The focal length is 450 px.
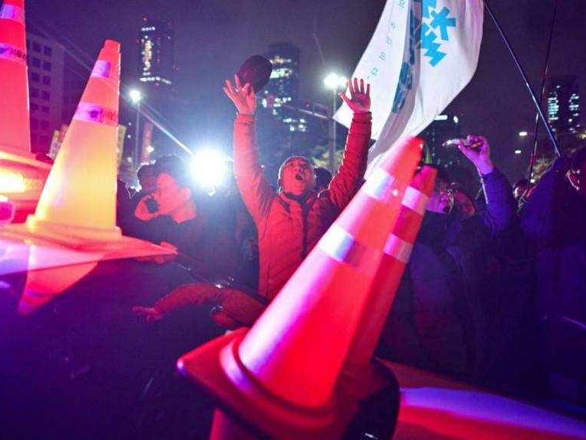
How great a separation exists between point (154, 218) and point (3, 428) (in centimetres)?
252

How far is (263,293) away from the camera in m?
2.73

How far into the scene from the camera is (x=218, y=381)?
1.27 meters

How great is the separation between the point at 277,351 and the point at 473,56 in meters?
3.80

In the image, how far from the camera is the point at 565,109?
113 ft

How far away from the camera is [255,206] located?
9.31 feet

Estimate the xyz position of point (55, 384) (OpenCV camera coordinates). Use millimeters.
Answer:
(-792, 549, 1525)

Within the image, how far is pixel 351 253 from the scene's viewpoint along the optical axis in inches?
53.4

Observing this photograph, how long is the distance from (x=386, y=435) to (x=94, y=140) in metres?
2.16

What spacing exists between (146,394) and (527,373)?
326 cm

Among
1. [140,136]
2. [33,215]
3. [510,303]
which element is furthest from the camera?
[140,136]

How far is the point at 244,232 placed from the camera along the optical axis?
4.63 m

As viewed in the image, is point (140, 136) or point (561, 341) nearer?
point (561, 341)

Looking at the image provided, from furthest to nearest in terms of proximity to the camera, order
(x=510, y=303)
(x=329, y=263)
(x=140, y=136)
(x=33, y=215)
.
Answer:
(x=140, y=136) → (x=510, y=303) → (x=33, y=215) → (x=329, y=263)

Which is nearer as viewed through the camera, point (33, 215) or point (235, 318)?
point (235, 318)

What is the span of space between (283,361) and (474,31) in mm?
3921

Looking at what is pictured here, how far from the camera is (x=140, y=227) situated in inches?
154

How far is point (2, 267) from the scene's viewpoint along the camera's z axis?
1794mm

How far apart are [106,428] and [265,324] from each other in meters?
0.62

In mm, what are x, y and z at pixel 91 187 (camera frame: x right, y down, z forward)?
(-1143, -184, 2596)

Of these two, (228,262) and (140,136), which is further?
(140,136)

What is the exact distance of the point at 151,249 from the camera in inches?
94.5

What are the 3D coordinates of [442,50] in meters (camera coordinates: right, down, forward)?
(1.38, -1.57, 4.18)
